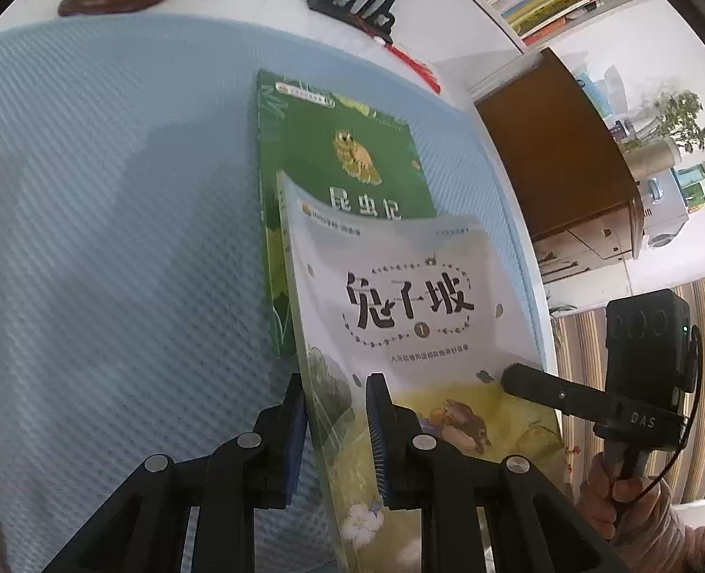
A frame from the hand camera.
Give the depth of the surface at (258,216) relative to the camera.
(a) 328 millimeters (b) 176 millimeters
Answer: (b) 176 millimeters
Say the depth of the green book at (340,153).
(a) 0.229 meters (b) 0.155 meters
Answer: (a) 0.229 meters
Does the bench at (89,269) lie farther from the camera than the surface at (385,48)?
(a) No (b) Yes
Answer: (a) No
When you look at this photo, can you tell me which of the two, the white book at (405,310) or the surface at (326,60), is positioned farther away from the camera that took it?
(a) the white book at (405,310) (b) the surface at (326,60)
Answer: (b) the surface at (326,60)
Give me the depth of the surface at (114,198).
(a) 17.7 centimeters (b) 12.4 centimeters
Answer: (b) 12.4 centimeters
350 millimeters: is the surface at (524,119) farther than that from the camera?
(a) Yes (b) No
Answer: (a) Yes
